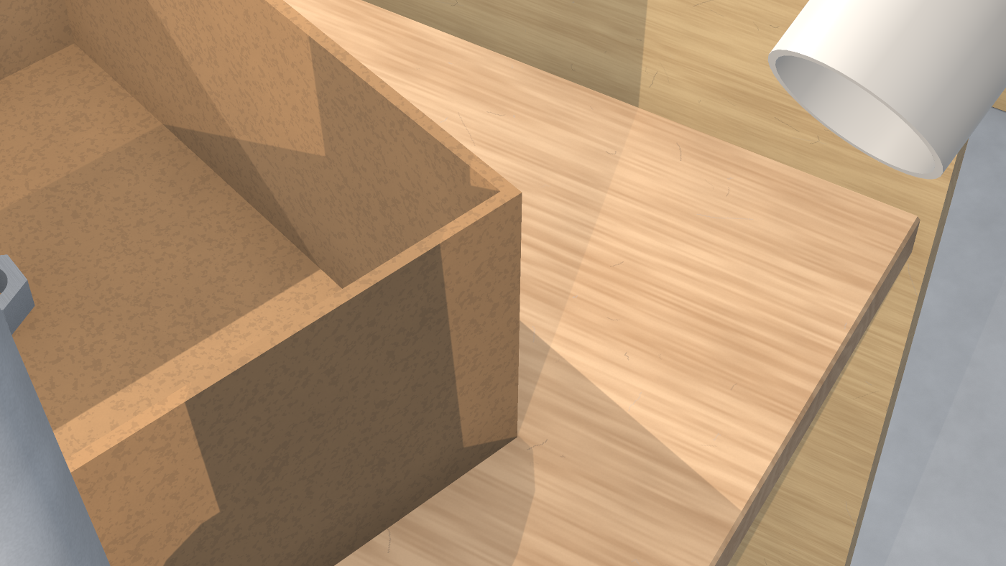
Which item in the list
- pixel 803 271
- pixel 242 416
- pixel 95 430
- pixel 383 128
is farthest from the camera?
pixel 803 271

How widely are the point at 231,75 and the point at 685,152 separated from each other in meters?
0.265

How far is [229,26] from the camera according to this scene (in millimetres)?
867

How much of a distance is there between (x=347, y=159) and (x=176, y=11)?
14.4 cm

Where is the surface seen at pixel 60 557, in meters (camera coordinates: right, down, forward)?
(-0.101, 0.063, 0.401)

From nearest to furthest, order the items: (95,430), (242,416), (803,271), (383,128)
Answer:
(242,416) → (383,128) → (95,430) → (803,271)

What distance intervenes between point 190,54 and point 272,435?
286mm

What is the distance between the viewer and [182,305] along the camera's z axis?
0.915 metres

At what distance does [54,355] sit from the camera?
892 millimetres

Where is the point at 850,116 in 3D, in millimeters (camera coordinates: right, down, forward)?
(119, -57, 602)

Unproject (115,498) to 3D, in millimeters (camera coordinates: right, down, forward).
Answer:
(-147, 82, 667)

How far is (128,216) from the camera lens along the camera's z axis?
958 mm

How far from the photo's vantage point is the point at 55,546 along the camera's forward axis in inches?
15.66

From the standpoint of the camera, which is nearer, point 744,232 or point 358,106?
point 358,106

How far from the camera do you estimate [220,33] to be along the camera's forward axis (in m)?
0.880

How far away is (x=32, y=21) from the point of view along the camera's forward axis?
1.023m

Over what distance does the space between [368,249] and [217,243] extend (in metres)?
0.113

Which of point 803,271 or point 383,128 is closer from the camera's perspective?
point 383,128

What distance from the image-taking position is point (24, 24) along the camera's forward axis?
1.020 m

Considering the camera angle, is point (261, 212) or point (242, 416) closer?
point (242, 416)

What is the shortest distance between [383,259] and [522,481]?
12.8 centimetres

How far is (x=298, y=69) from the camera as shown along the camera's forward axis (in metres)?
0.830
